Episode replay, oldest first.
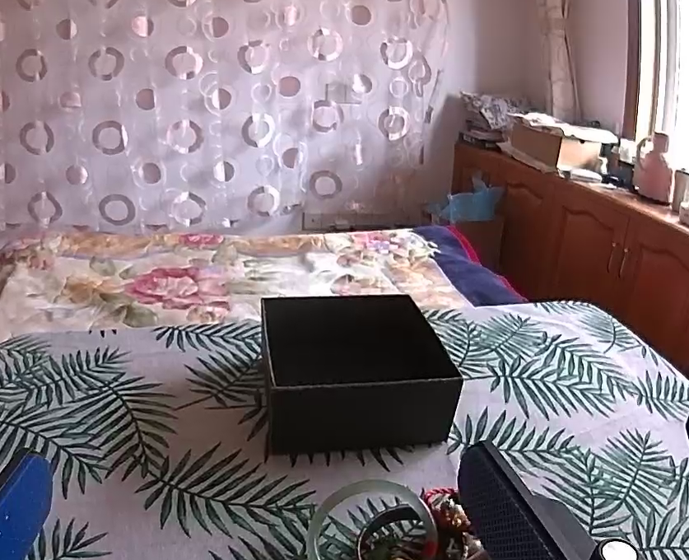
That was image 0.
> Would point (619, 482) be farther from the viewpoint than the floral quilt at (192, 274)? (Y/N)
N
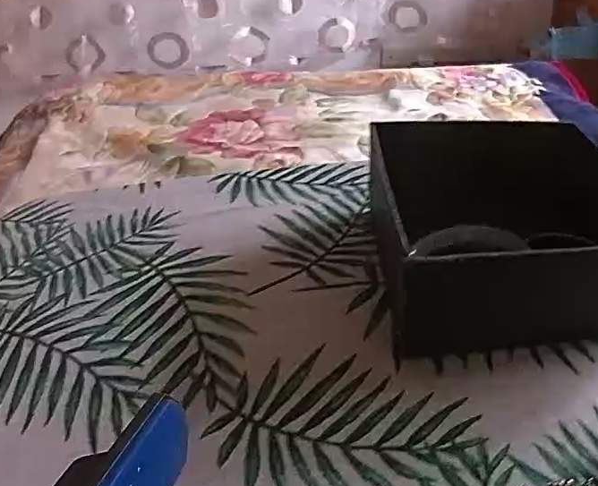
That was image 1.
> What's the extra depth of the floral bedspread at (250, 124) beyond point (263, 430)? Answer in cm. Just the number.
96.9
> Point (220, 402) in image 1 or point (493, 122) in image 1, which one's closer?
point (220, 402) in image 1
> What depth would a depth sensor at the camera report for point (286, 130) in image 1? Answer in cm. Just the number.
114.7
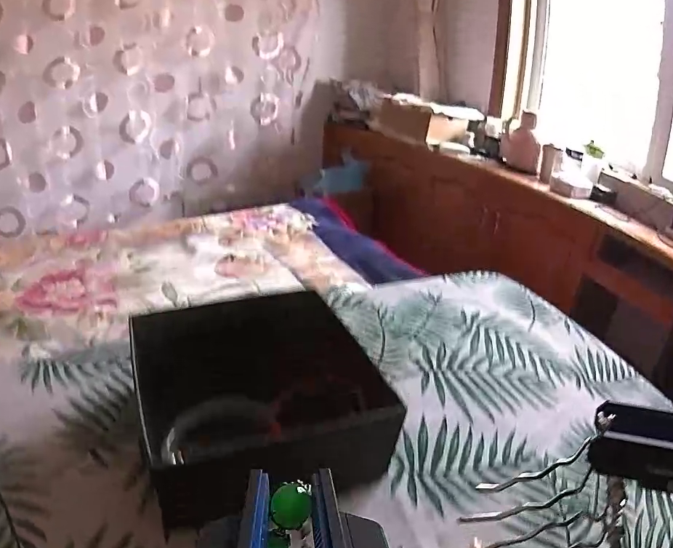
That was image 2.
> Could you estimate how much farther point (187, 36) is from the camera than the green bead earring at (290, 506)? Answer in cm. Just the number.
162.2
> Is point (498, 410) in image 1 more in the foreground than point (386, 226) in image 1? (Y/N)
Y
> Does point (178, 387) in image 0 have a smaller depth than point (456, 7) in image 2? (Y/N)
Y
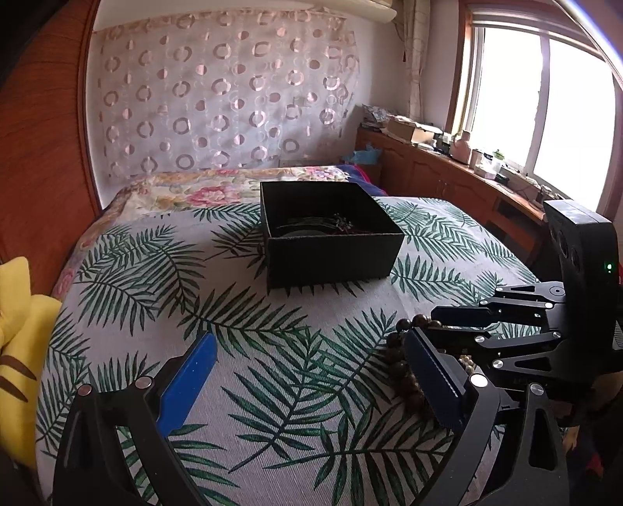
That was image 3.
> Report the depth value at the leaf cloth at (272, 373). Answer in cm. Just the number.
15.7
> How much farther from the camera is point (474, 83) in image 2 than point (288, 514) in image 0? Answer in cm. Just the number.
166.9
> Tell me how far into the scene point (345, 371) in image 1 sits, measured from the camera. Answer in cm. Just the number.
23.2
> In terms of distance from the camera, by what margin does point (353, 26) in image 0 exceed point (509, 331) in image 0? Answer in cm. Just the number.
153.1
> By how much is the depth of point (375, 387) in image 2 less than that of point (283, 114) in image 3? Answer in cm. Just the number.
149.6
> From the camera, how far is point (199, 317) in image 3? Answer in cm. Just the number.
18.6
